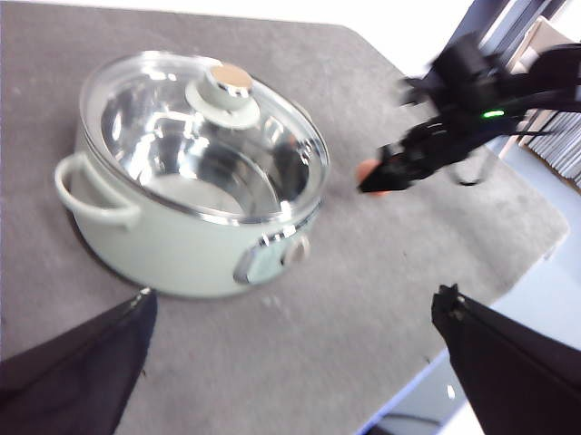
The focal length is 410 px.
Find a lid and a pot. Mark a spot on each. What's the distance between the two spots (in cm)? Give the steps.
Lid: pixel (209, 154), depth ≈ 51.2 cm
Pot: pixel (196, 171), depth ≈ 52.2 cm
Offset across the image ≈ 2.7 cm
Depth offset = 52.2 − 51.2 = 1.0 cm
Straight-line distance = √(offset across the image² + depth offset²) = √(2.7² + 1.0²) = 2.9 cm
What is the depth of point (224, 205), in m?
0.514
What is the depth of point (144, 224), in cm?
33.6
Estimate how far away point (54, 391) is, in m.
0.083
